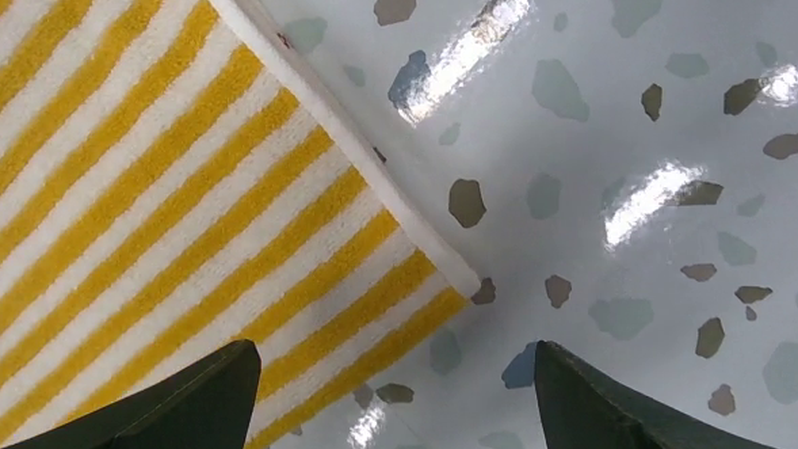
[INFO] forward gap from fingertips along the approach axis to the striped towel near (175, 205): 49 millimeters.
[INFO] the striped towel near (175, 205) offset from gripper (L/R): 73 millimeters left.
